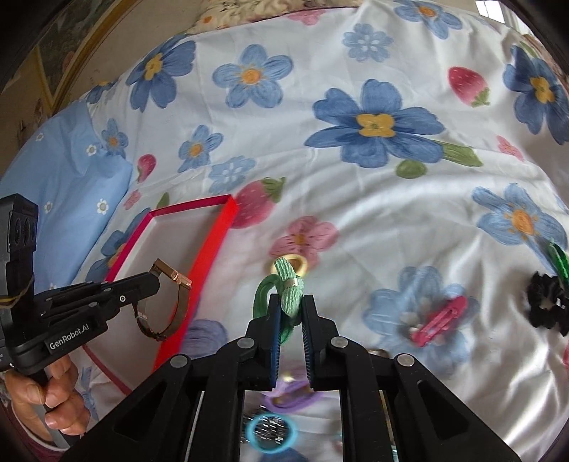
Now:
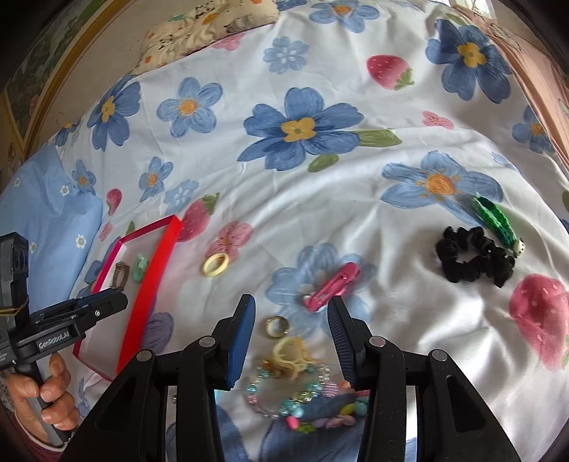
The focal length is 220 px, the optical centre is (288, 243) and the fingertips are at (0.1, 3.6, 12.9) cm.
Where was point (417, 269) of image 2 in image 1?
[511, 311]
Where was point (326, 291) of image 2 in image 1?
[435, 325]
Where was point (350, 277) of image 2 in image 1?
[459, 313]
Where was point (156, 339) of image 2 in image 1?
[200, 353]
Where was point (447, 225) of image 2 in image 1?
[534, 268]
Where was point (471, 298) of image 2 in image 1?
[543, 344]
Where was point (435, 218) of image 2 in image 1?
[525, 259]
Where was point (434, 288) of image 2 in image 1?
[522, 331]
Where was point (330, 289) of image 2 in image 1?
[439, 323]
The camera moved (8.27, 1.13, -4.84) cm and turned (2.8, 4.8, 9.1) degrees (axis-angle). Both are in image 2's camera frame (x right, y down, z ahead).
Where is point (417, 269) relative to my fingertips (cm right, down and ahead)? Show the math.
In image 1: (511, 311)
Lens distortion: too large to triangulate
Estimated depth ~ 17.4 cm
Right of the camera ~ 11.7 cm
Down from the camera ~ 2.4 cm
Offset = (right, down, depth) - fingertips = (11.7, 2.4, 17.4) - (0.1, 3.6, 12.9) = (11.6, -1.2, 4.5) cm
Would closing now pinch that exact spot? no
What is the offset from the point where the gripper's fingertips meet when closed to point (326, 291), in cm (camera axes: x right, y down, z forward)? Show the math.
In image 1: (435, 325)
Lens distortion: too large to triangulate
Estimated depth ~ 19.6 cm
Right of the camera ~ 3.5 cm
Down from the camera ~ 4.4 cm
Offset = (right, down, depth) - fingertips = (3.5, 4.4, 19.6) - (0.1, 3.6, 12.9) = (3.4, 0.8, 6.7) cm
Would closing now pinch that exact spot? no
